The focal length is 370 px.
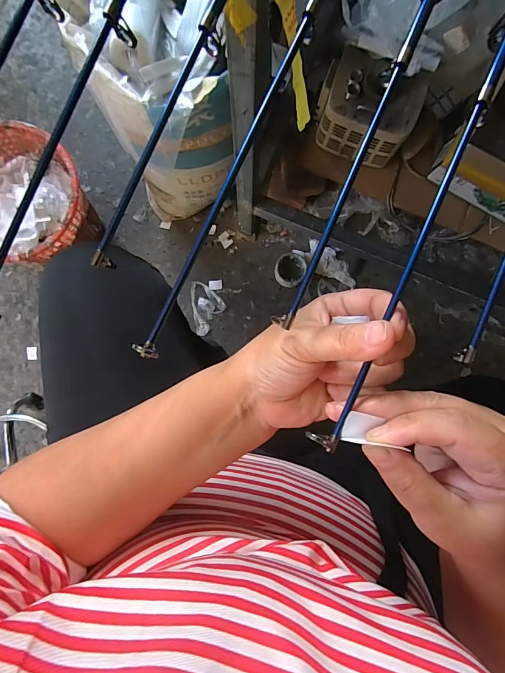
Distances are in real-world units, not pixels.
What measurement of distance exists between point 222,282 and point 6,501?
79.6 centimetres

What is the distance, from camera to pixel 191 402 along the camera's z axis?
237 millimetres

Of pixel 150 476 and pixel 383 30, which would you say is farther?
pixel 383 30

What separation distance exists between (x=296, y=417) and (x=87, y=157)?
3.509ft

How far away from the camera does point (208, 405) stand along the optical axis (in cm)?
23.3

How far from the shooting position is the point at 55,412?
420 millimetres

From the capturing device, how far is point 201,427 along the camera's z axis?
0.233m

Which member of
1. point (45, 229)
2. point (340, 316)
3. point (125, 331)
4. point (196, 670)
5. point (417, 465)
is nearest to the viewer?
point (196, 670)

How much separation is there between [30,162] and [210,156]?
41.6cm

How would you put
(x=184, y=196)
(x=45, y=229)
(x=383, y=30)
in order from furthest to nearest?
(x=184, y=196) > (x=45, y=229) > (x=383, y=30)

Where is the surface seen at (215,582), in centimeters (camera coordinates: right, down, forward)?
(-1.8, 11.8, 17.5)

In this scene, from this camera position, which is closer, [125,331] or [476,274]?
[125,331]

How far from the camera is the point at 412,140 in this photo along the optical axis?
0.850m

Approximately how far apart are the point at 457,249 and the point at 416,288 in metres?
0.149

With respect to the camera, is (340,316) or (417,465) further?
(340,316)

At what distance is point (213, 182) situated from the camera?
850mm

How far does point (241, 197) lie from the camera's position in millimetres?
772

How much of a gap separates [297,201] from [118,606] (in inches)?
37.31

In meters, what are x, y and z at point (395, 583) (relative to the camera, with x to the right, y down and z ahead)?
(0.121, 0.209, 0.310)

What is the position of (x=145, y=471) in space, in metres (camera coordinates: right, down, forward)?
(-0.069, 0.087, 0.236)

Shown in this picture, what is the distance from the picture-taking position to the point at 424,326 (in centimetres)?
98.7

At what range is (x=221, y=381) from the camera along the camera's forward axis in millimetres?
234

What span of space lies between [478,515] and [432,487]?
25 mm
